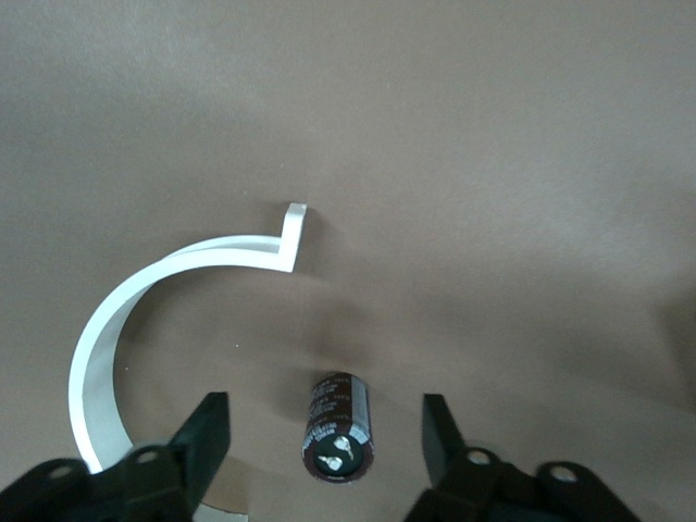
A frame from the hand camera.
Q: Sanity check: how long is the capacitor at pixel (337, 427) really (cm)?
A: about 5.1 cm
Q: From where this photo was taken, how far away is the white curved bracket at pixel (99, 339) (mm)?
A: about 185 mm
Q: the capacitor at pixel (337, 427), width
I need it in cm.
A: about 2.6 cm
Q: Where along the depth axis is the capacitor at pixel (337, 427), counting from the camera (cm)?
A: about 16.7 cm
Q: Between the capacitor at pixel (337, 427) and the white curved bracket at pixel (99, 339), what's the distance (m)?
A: about 0.112 m
